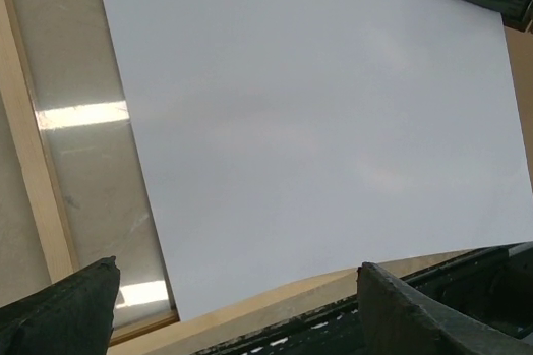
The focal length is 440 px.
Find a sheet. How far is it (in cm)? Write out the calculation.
Position in the image: (319, 94)
Endpoints: (135, 135), (506, 51)
Size in the image = √((506 - 135)² + (135 - 51)²) = 380 px
Physical size ≈ 29.4 cm
Distance from the camera = focal length · physical size / size in the image = 440 · 29.4 / 380 = 34.0 cm
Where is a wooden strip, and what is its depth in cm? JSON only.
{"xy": [19, 116], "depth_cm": 26.7}
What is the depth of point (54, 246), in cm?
29.1
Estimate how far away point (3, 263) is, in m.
0.287
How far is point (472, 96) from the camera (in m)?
0.353
